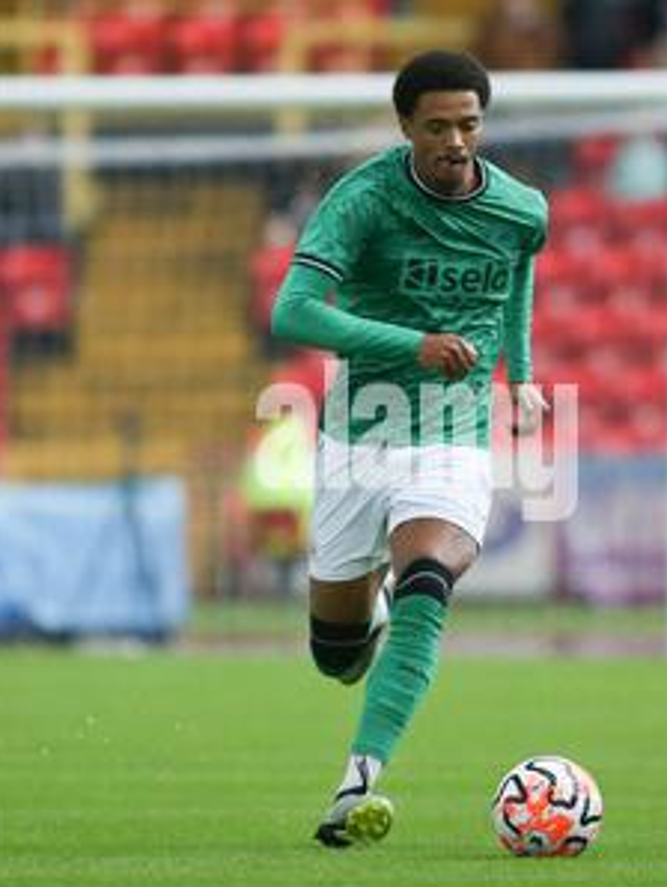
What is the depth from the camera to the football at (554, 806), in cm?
843.0
